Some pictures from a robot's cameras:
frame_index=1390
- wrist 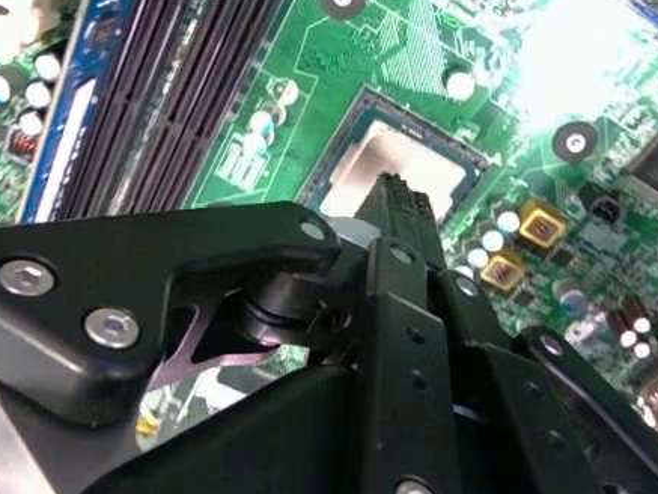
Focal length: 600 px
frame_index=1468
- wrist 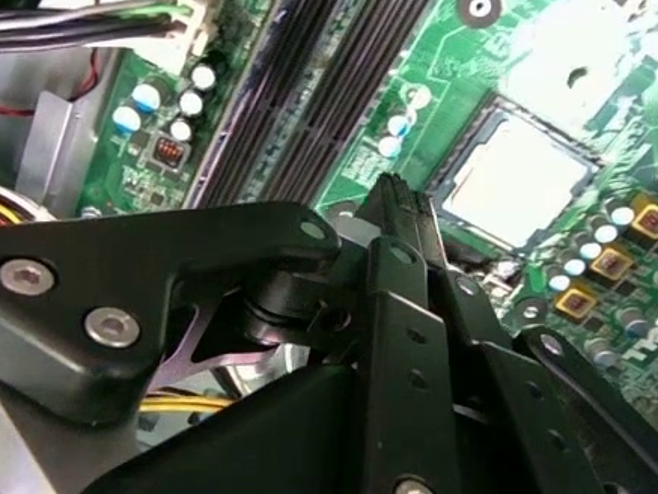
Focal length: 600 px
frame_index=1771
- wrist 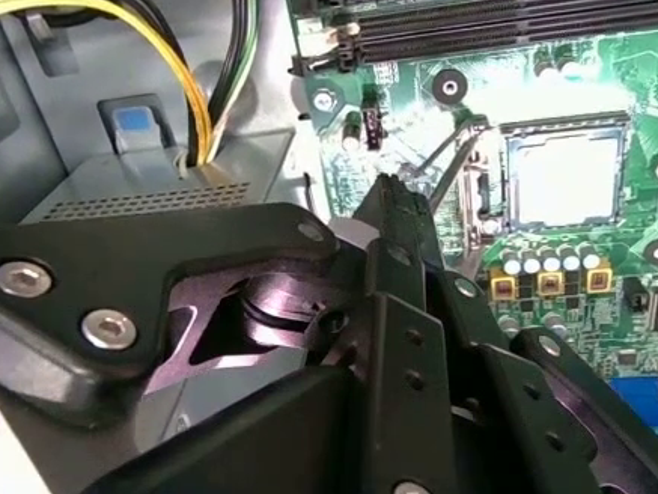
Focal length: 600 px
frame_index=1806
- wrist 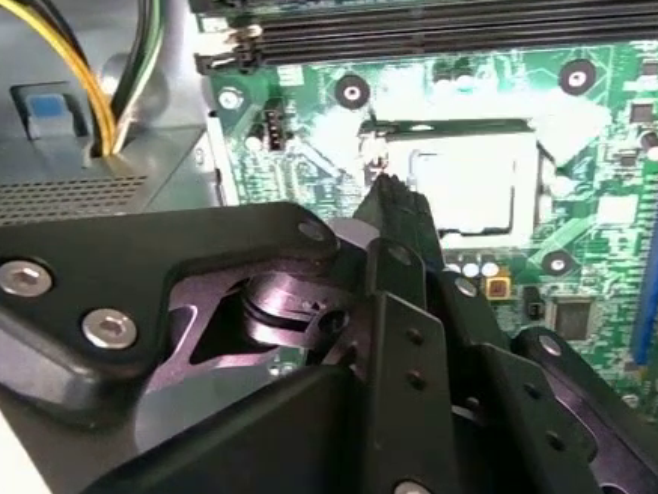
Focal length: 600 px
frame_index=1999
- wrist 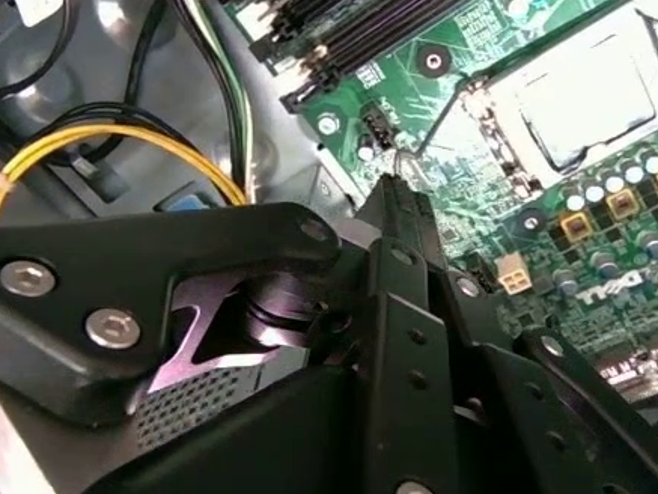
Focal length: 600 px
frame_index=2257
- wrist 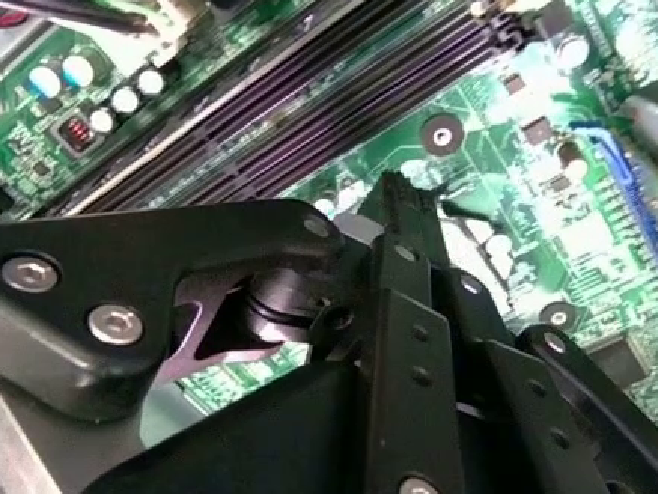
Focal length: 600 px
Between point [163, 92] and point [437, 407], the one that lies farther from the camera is point [163, 92].
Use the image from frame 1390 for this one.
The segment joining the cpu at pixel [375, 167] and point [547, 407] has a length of 95 mm.
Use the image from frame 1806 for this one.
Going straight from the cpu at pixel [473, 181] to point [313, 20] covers 79 mm.
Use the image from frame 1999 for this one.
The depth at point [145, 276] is 85 mm.
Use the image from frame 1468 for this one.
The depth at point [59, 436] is 69 mm.
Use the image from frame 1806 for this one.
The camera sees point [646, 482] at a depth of 92 mm.
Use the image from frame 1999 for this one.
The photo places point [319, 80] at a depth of 197 mm.
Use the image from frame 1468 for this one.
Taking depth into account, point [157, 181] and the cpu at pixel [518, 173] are 114 mm apart.
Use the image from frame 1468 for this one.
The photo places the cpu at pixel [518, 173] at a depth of 178 mm.
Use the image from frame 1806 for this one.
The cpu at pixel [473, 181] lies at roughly 215 mm from the camera.
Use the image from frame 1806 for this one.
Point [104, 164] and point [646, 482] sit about 191 mm from each other.
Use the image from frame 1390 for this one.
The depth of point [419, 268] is 119 mm.
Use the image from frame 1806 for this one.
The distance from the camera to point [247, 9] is 194 mm.
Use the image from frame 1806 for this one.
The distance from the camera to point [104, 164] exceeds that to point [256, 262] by 113 mm.
